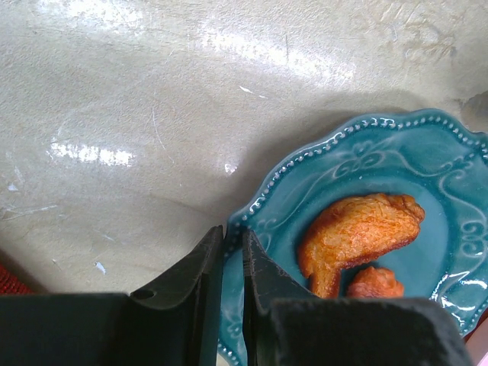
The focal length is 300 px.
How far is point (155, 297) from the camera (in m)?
0.069
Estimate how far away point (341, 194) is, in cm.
16.8
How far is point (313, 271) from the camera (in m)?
0.170
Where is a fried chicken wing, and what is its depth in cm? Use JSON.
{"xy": [358, 229], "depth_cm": 15.6}
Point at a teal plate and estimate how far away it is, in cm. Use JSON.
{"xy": [419, 154], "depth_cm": 16.1}
